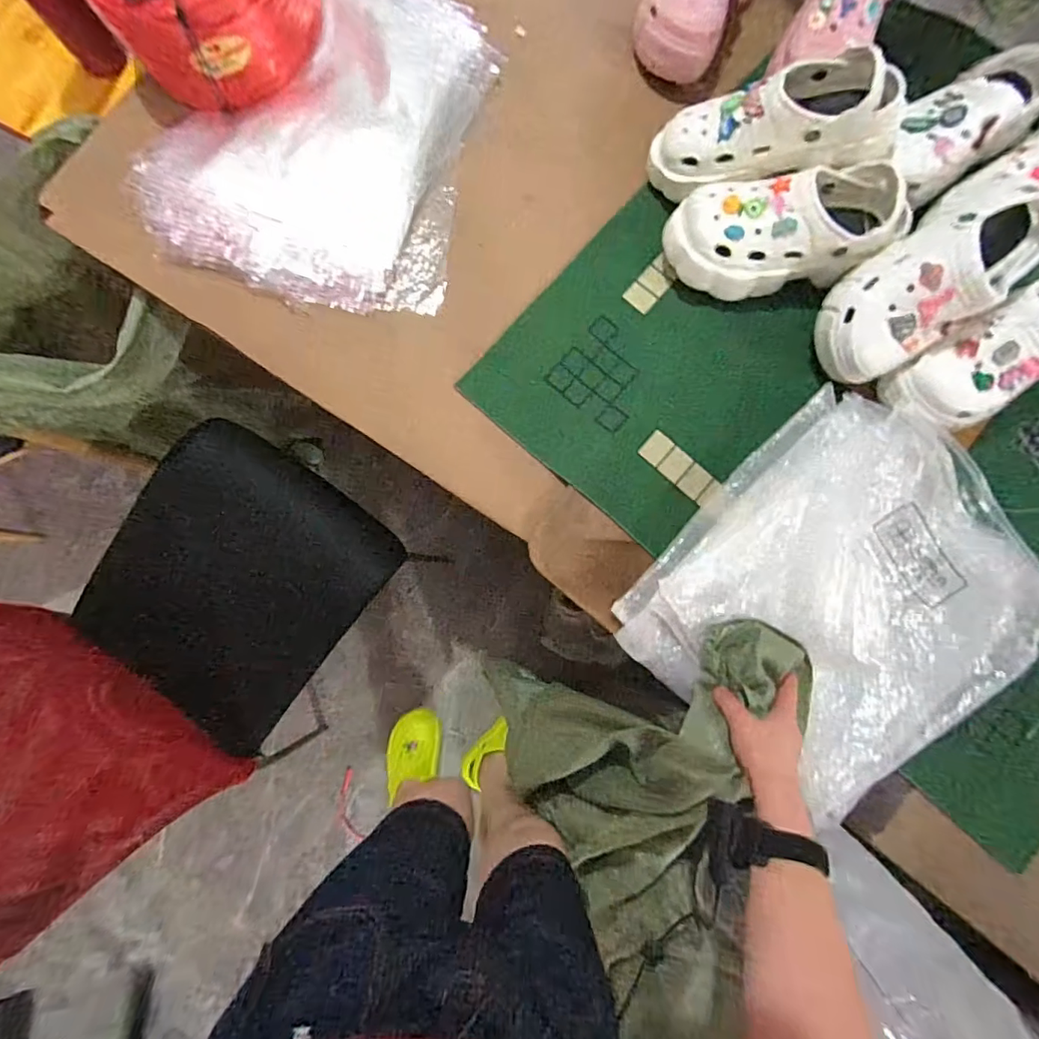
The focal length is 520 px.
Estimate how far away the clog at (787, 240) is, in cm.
63.4
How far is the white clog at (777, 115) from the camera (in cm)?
62.5
